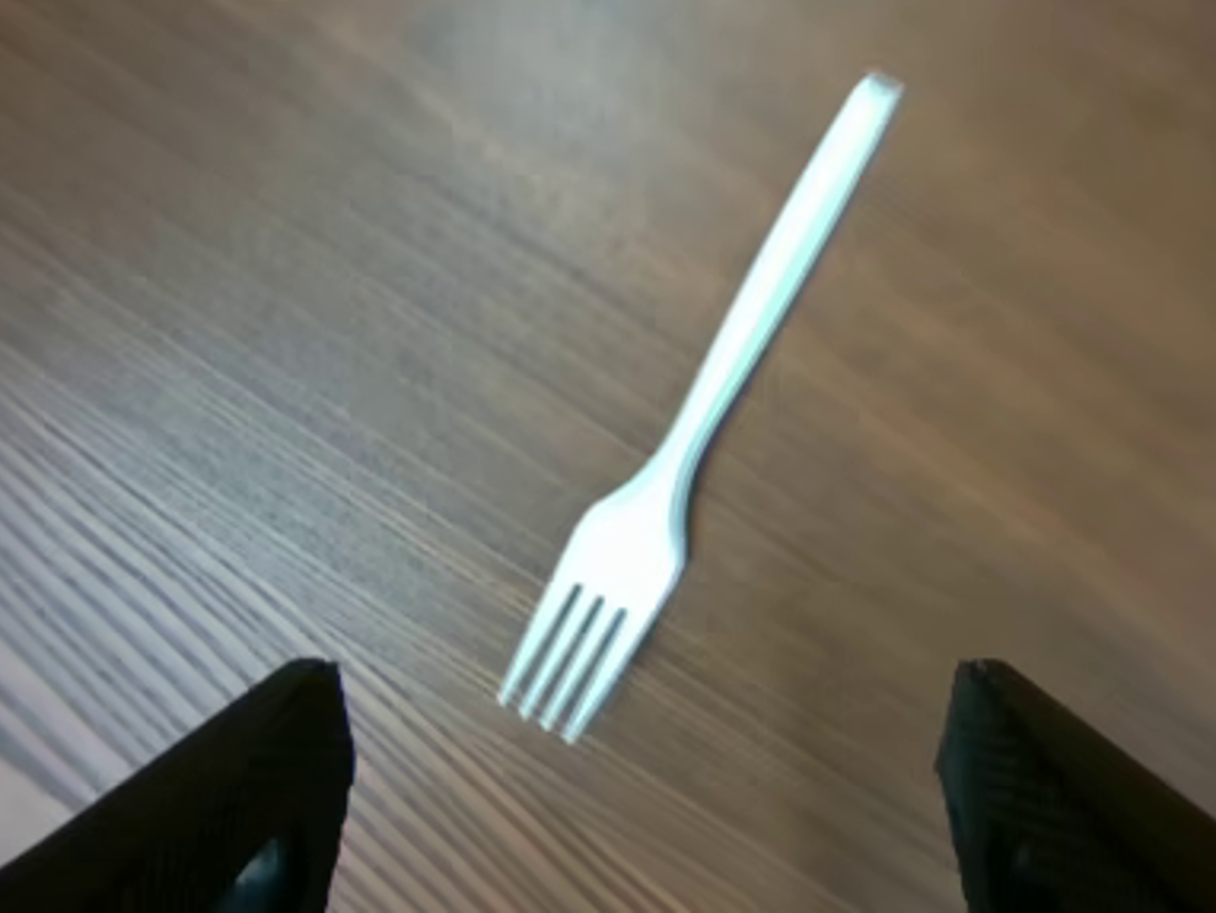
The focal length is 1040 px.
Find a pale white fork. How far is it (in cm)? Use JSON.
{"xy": [625, 551], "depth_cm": 25.4}
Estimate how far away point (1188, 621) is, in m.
0.238
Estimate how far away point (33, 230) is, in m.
0.278
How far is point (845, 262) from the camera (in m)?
0.245
